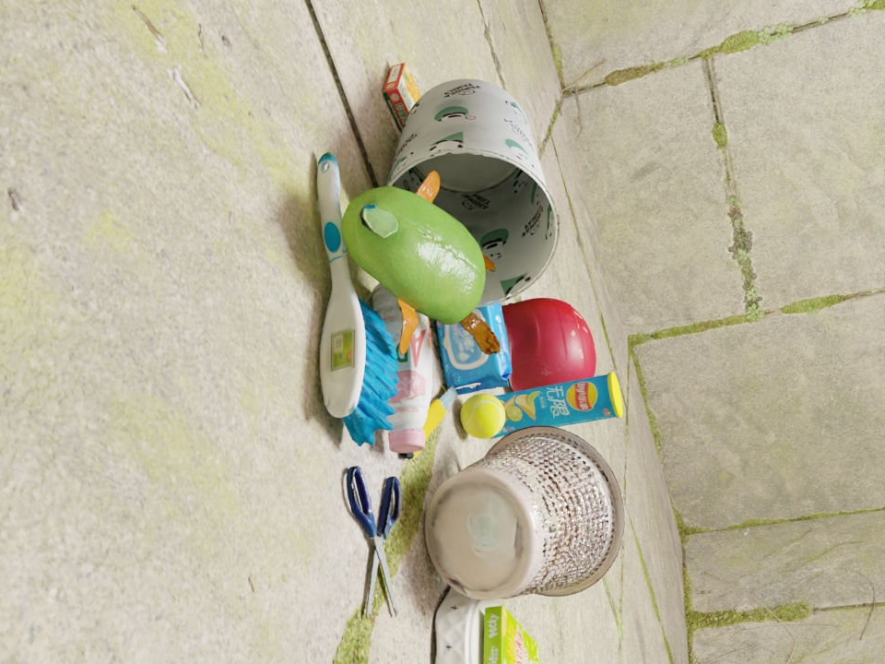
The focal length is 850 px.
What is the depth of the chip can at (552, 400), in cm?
132.9
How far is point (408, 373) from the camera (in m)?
0.936
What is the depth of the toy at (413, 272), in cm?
92.3
